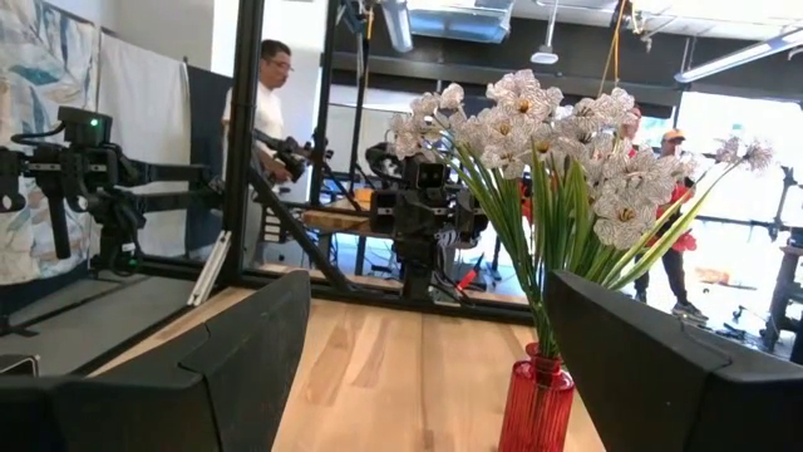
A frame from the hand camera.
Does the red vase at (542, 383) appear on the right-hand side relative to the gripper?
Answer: Yes
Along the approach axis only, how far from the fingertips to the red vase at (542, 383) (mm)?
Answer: 154 mm
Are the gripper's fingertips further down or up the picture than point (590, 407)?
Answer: Up
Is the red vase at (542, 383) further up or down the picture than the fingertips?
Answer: Down
